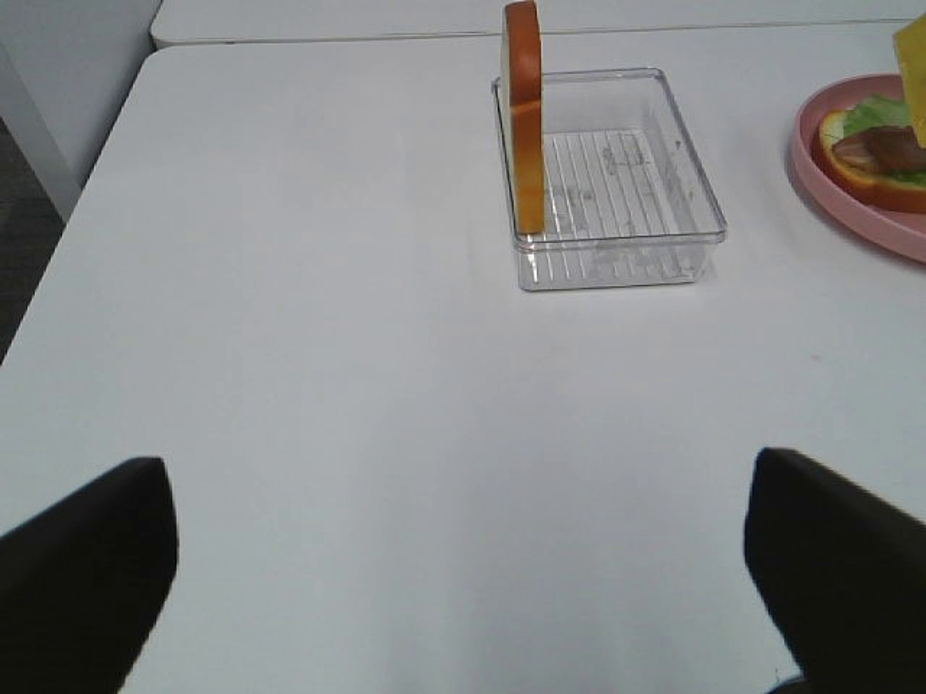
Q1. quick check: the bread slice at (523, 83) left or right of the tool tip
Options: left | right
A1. right

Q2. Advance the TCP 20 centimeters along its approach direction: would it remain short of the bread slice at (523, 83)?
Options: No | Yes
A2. Yes

